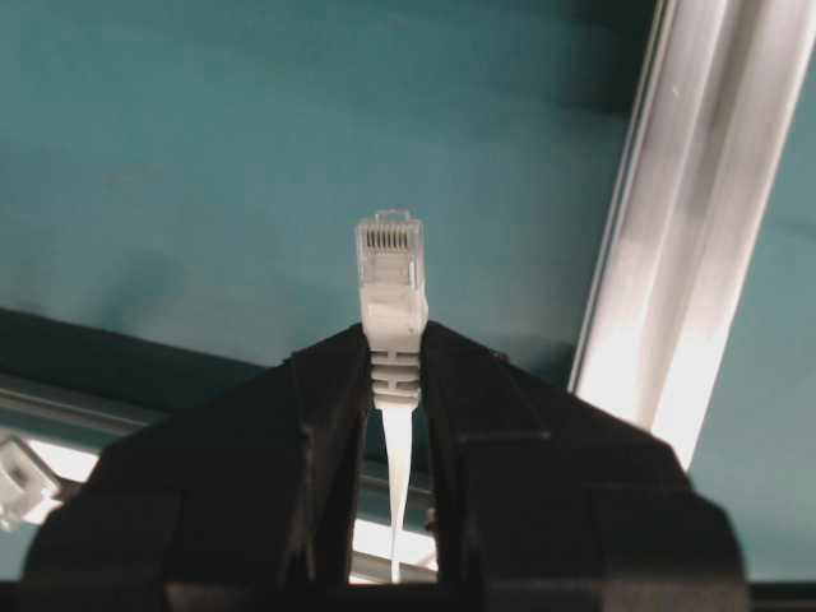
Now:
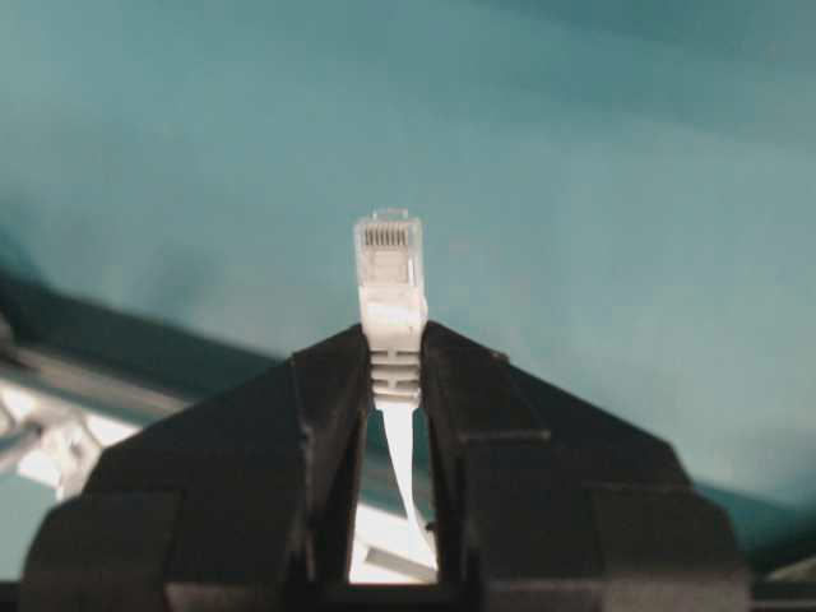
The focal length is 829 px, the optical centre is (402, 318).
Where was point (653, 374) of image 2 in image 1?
[319, 290]
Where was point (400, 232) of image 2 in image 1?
moved
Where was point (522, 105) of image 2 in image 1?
[170, 39]
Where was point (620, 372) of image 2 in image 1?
[290, 291]
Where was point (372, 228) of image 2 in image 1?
moved
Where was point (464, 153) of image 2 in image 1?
[125, 89]
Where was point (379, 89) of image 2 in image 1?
[38, 30]
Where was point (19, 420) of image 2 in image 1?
out of view
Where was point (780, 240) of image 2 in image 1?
[409, 154]
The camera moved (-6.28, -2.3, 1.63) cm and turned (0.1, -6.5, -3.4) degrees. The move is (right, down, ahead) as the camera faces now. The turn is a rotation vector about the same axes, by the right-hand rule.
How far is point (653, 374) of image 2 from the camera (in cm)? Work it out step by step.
Same point in image 1: (319, 290)
Lens distortion: small
With the camera's turn undone = (319, 290) rotated by (-0.1, 6.5, 3.4) degrees = (415, 290)
Shift in x = 415 - 653 = -238 px
Pixels from centre = 415 - 402 = 13 px
Depth = (focal length × move right - pixels from centre × move ahead) / shift = (829 × (-6.28) - 13 × 1.63) / (-238) = (-5206.12 - 21.19) / (-238) = -5227.31 / (-238) = 22.0 cm
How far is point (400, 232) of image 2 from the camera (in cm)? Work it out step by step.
Same point in image 1: it moved, so can't triangulate
Depth ≈ 14.5 cm
